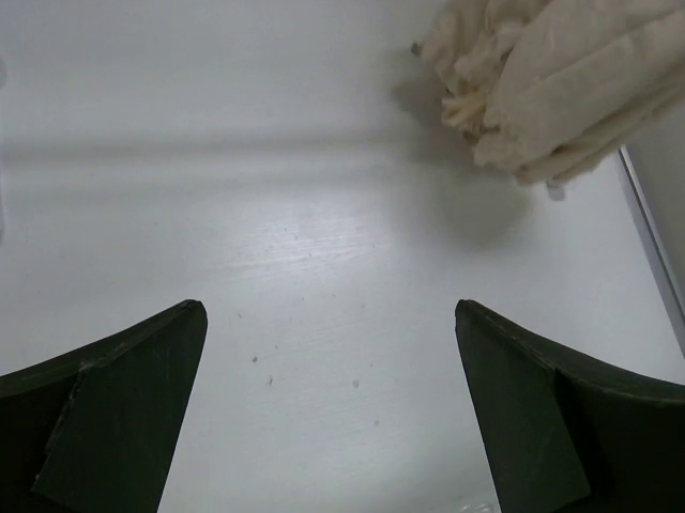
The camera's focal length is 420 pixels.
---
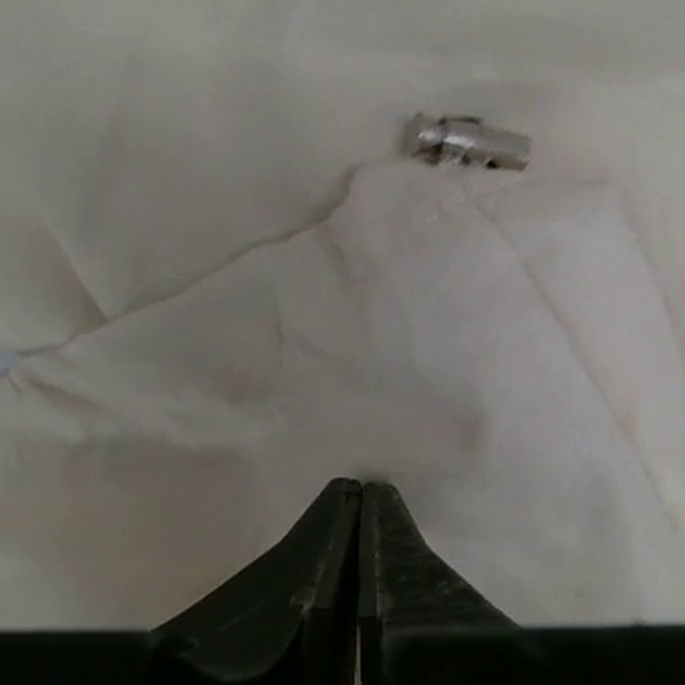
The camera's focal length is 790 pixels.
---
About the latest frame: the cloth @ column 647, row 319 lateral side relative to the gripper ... right
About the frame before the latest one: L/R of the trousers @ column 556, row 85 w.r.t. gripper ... right
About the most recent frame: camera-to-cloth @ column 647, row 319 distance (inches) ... 6
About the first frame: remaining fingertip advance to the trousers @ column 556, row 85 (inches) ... 10
